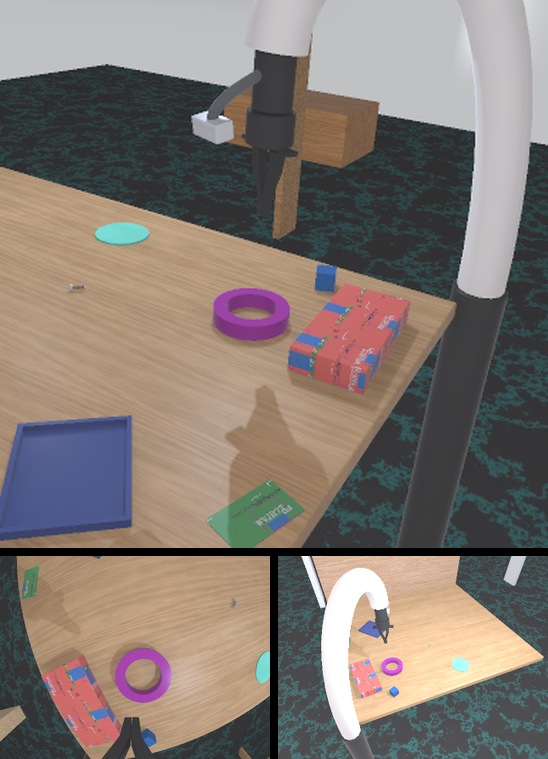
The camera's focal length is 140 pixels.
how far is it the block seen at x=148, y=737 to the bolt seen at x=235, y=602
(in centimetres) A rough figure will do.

39 centimeters

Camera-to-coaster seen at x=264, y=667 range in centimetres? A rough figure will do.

30 centimeters

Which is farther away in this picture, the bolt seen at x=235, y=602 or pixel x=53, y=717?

pixel x=53, y=717

